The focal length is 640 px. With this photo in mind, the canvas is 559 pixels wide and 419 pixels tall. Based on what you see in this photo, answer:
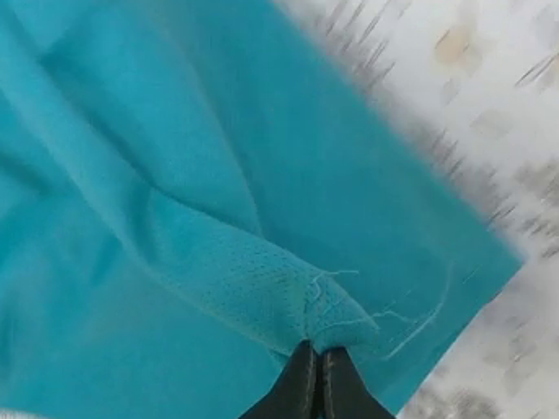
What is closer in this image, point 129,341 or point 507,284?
point 507,284

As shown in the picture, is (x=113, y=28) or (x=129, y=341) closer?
(x=113, y=28)

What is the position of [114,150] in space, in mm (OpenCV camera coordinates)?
(-53, -19, 215)

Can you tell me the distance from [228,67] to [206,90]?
1.1 centimetres

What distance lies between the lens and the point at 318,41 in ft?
0.734

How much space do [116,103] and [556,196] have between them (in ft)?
0.492

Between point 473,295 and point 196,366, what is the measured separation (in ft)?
0.361

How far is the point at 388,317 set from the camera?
212 mm

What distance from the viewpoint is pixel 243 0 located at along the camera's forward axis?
0.224 meters

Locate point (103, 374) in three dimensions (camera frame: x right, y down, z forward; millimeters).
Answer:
(-71, 67, 259)

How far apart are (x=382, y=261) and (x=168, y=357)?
0.094 metres

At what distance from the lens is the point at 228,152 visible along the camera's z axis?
0.218 metres

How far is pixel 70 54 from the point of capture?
217 millimetres

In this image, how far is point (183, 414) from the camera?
25.4 cm

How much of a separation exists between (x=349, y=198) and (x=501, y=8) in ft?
0.258

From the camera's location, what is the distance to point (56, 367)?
261 millimetres

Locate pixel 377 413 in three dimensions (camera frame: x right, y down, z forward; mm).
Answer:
(15, 31, 95)

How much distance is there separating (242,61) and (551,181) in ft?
0.371

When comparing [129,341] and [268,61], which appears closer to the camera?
[268,61]

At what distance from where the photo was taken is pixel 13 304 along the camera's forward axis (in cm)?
25.8

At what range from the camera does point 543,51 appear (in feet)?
0.679
